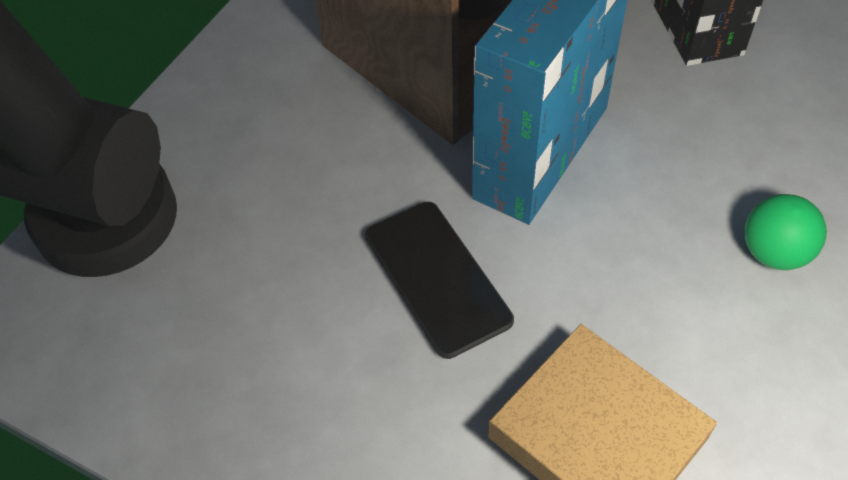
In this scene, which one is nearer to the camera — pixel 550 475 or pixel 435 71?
pixel 550 475

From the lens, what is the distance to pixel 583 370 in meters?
0.736

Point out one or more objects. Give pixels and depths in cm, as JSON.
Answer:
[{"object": "phone", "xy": [439, 279], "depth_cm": 82.0}]

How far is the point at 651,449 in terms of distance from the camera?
0.697 m

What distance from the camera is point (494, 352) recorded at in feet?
2.579

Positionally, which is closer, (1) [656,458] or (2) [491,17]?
(1) [656,458]

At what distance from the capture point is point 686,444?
0.699 m

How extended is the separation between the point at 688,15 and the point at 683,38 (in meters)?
0.029

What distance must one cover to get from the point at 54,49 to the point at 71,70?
85 mm

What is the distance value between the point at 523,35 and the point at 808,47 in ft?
1.383

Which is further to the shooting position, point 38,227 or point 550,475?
point 38,227

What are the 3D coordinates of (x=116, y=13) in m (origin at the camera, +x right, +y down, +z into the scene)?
(-0.702, -0.517, 2.112)

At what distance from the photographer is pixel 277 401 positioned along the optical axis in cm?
76.6

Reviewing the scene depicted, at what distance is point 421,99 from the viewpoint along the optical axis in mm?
910

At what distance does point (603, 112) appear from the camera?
36.74 inches

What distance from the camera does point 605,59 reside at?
2.775 feet

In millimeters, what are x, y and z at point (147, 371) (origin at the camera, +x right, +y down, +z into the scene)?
(-235, 112, 786)

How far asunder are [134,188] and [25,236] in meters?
0.146
